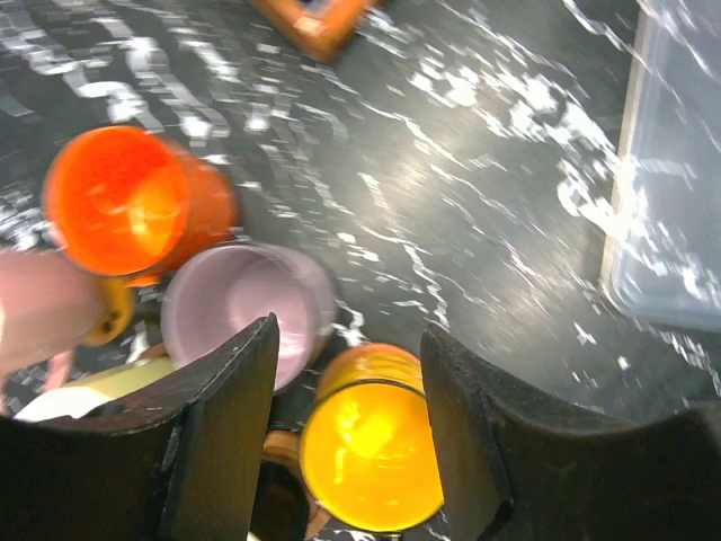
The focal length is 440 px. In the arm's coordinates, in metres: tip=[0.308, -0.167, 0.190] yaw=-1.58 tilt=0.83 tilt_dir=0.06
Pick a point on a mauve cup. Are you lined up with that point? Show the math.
Mauve cup: at (237, 282)
Going straight down, the gripper lands at: (368, 288)
Error right in the picture ≈ -0.097 m
Error up in the picture ≈ 0.004 m
Picture right, in the arm's axes = (cos(yaw), sin(yaw)) = (cos(-1.58), sin(-1.58)) = (-0.009, -1.000)
Picture up, in the arm's axes = (-sin(yaw), cos(yaw)) = (1.000, -0.009)
Move = error right × picture right + error up × picture up = -0.097 × (-0.009, -1.000) + 0.004 × (1.000, -0.009) = (0.005, 0.097) m
Goal = tip + move = (0.308, -0.167) + (0.005, 0.097) = (0.313, -0.070) m
Length of the move = √(0.005² + 0.097²) = 0.097 m
Lined up (within 0.02 m)? 0.097 ≥ 0.02, so no
